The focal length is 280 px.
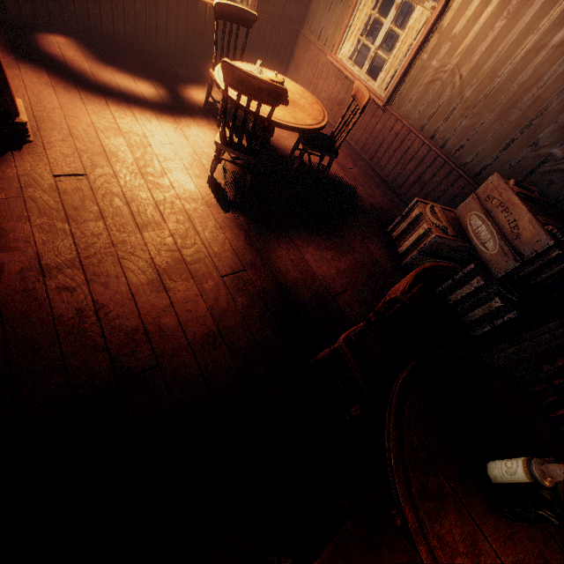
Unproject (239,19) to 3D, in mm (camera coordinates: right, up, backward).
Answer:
(-535, 3283, -3531)

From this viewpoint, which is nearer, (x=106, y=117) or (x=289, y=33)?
(x=106, y=117)

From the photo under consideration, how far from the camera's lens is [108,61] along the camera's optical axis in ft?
13.1

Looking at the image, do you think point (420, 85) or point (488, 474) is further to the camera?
point (420, 85)

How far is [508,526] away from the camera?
1.33 meters

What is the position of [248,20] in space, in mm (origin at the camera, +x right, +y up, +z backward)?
(-429, 3301, -3562)

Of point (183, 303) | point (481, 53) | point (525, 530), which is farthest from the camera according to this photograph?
point (481, 53)

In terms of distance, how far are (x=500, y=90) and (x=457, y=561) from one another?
4671 mm

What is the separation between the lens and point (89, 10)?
395 cm

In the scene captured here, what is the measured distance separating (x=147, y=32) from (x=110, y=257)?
438 cm

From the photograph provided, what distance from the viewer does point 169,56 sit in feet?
15.6

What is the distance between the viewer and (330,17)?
199 inches

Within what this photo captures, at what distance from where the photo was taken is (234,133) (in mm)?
3053

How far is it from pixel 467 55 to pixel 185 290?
4.60 metres

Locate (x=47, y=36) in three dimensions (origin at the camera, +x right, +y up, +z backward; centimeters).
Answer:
(-317, 331, -380)

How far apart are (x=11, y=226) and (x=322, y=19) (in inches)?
238

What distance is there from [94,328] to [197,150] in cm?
254

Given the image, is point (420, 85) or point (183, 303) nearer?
point (183, 303)

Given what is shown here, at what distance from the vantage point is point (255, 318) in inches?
96.1

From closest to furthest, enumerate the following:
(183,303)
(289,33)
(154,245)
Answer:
(183,303)
(154,245)
(289,33)

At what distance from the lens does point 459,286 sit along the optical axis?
3.29m

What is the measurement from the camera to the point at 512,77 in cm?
338

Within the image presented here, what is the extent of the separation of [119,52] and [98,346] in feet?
15.4
